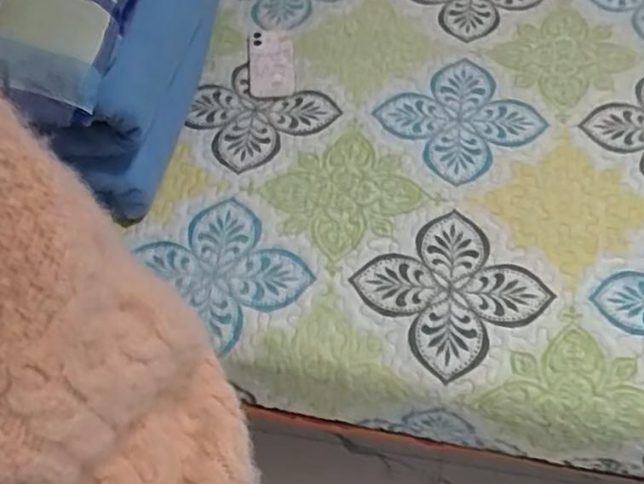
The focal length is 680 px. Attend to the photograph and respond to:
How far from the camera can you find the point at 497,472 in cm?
127.4

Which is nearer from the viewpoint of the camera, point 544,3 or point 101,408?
point 101,408

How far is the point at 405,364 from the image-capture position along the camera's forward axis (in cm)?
86.3

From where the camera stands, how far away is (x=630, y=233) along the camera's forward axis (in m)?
0.944

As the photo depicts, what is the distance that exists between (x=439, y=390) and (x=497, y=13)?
0.662 metres

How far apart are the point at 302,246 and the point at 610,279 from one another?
16.42 inches

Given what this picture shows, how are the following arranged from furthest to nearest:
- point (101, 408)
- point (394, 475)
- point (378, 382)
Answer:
point (394, 475) > point (378, 382) > point (101, 408)

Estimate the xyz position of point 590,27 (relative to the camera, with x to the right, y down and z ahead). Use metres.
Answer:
(0.447, -0.356, 1.127)

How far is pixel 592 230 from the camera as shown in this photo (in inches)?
37.50

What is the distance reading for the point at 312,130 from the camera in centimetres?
102.5

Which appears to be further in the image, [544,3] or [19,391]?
[544,3]

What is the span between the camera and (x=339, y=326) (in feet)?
2.915

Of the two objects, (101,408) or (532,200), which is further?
(532,200)

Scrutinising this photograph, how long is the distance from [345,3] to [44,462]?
40.28 inches

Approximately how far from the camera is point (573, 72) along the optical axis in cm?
107.6

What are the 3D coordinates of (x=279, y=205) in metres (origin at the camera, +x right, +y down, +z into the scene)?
(-0.060, -0.052, 0.969)

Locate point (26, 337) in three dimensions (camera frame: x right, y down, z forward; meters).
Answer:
(-0.102, 0.033, 0.234)

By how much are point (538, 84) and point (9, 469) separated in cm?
99.4

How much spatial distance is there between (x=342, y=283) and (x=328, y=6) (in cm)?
50.4

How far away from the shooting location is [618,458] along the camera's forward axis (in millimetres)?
881

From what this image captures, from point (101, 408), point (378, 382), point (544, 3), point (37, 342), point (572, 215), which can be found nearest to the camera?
point (37, 342)

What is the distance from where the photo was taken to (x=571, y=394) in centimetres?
83.9

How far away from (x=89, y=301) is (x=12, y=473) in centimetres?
6.6
